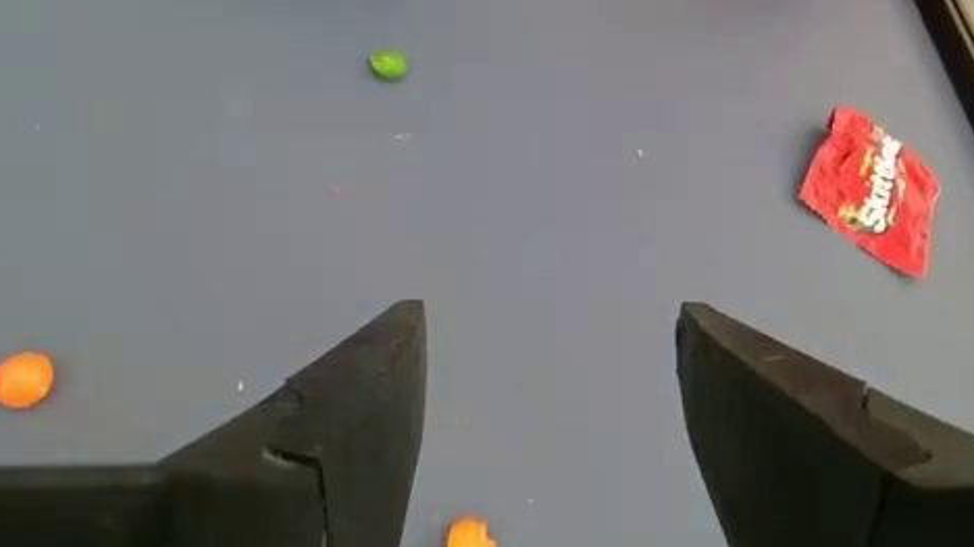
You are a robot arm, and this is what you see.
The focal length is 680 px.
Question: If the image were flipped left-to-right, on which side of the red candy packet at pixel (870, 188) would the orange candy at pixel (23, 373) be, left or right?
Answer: Right.

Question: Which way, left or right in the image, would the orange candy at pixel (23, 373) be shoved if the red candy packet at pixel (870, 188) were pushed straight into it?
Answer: Left.

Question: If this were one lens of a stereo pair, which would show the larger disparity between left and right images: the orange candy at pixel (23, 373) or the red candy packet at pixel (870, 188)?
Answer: The orange candy.

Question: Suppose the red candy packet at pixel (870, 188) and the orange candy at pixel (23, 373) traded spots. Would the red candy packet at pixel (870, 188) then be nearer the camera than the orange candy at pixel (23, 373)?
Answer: Yes.

